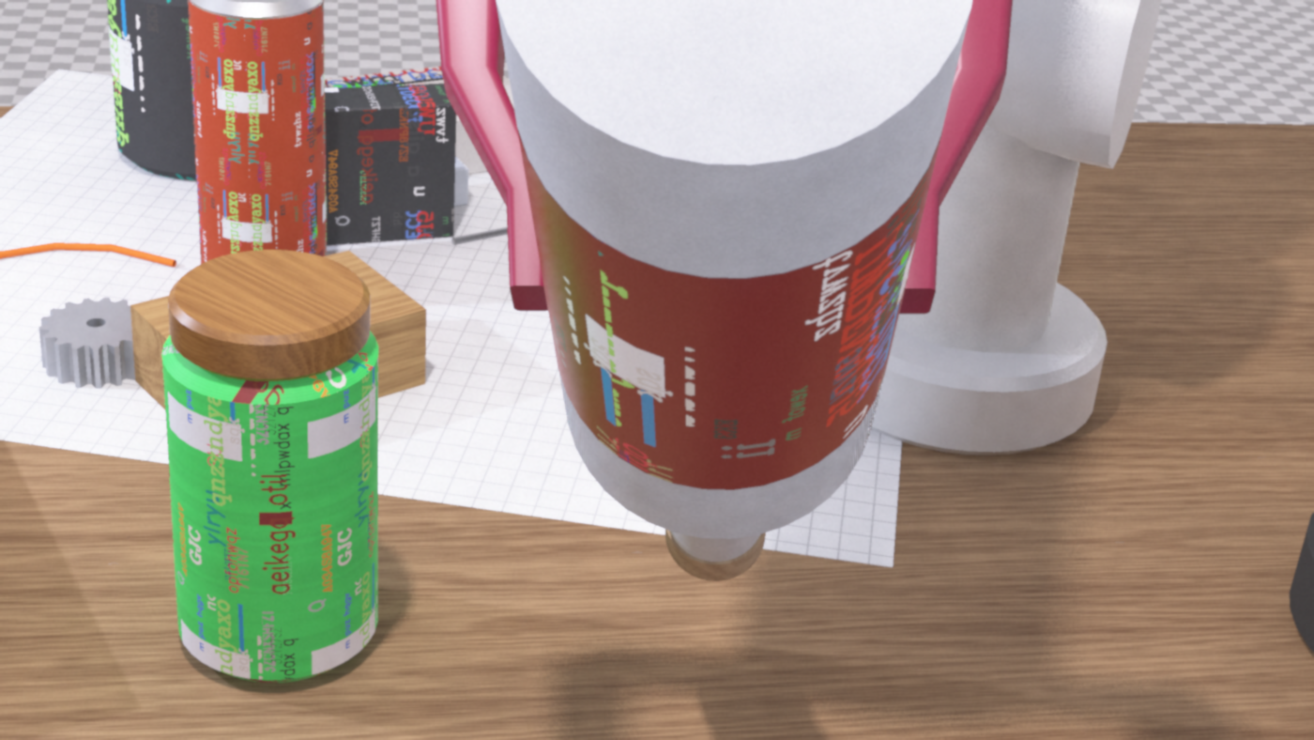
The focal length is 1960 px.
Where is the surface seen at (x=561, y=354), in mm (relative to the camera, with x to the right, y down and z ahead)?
(-20, -3, 417)

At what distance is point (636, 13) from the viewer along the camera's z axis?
30.3 cm

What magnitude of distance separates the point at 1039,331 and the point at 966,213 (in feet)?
0.22

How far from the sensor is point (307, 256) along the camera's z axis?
0.60 metres

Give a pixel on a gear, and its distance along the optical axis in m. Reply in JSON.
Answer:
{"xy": [88, 343], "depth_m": 0.759}

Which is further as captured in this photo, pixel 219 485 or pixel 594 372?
pixel 219 485

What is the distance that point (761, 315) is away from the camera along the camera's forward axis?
0.34 metres

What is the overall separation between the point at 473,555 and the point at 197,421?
144 millimetres

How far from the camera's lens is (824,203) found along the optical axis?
311 mm

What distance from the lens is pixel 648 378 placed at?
380 millimetres

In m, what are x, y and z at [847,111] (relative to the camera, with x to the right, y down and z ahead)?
(0.029, -0.039, 0.296)

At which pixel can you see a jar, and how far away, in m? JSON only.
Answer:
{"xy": [273, 463], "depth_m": 0.571}

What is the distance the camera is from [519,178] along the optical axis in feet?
1.49

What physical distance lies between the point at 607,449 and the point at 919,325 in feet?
1.17

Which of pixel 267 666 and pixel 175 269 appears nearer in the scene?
pixel 267 666

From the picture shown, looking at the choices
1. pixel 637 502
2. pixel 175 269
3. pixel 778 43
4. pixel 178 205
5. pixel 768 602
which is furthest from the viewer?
pixel 178 205

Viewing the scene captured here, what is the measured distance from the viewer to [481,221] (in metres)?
0.92

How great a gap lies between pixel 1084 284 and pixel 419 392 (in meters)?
0.32

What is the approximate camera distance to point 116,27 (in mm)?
907
